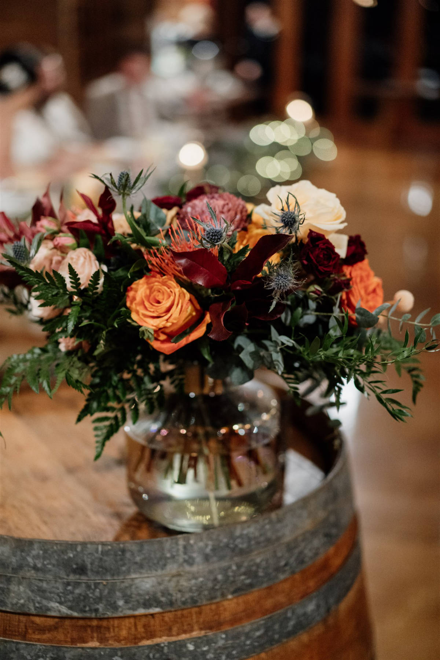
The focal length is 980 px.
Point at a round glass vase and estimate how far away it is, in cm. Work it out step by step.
Pixel: (206, 455)
Endpoints: (138, 506), (278, 402)
Size in the image = sqrt((278 - 138)**2 + (506 - 402)**2) = 174 px
Physical size ~ 17.7 cm
Distance from the camera = focal length * physical size / size in the image = 980 * 17.7 / 174 = 99.7 cm
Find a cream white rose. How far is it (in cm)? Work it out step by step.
Pixel: (312, 208)
Endpoints: (267, 193), (344, 226)
Size in the image = sqrt((344 - 267)**2 + (226 - 193)**2) = 84 px
Physical size ~ 7.8 cm
Distance from the camera = focal length * physical size / size in the image = 980 * 7.8 / 84 = 91.0 cm
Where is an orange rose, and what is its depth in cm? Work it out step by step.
Pixel: (165, 311)
Endpoints: (133, 282), (197, 338)
Size in the image = sqrt((197 - 133)**2 + (338 - 282)**2) = 85 px
Physical size ~ 7.7 cm
Distance from the camera = focal length * physical size / size in the image = 980 * 7.7 / 85 = 88.8 cm
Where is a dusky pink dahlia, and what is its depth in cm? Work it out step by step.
Pixel: (220, 208)
Endpoints: (181, 208), (246, 211)
Size in the image = sqrt((246 - 181)**2 + (211 - 208)**2) = 65 px
Physical size ~ 6.3 cm
Distance from the camera = focal length * physical size / size in the image = 980 * 6.3 / 65 = 95.0 cm
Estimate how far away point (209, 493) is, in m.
0.981
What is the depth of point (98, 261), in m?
0.946
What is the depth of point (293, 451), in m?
1.160
